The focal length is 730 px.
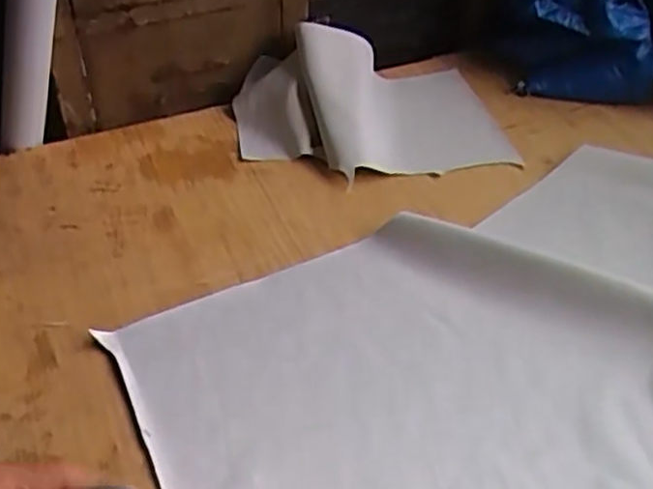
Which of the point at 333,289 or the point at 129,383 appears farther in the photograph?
the point at 333,289

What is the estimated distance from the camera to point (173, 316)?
0.706 m

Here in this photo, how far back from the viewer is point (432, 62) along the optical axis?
3.583 ft

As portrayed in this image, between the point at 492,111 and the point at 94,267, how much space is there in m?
0.571

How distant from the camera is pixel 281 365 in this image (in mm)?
685

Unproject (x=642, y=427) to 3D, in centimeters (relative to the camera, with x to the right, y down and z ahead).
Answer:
(26.9, 15.5, 64.6)

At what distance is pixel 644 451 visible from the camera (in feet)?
2.085

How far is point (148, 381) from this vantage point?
0.658 m

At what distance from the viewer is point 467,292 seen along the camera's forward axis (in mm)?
736

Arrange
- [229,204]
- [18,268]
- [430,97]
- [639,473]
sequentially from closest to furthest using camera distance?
[639,473] < [18,268] < [229,204] < [430,97]

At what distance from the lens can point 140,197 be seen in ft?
2.691

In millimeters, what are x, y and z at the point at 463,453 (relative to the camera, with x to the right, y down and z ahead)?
(115, 174, 633)

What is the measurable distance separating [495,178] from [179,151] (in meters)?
0.390

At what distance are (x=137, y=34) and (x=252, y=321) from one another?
0.396 metres

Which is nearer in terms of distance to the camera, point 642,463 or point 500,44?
point 642,463

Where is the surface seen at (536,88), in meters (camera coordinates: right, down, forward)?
(0.291, -0.217, 1.008)

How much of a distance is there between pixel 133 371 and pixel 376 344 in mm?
226

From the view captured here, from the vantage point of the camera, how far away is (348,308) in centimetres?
72.9

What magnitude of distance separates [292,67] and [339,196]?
223 millimetres

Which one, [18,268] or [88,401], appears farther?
[18,268]

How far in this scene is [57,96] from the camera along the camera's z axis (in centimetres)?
84.4

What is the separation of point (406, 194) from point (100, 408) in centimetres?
42.1

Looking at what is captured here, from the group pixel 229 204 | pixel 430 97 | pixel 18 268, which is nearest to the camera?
pixel 18 268
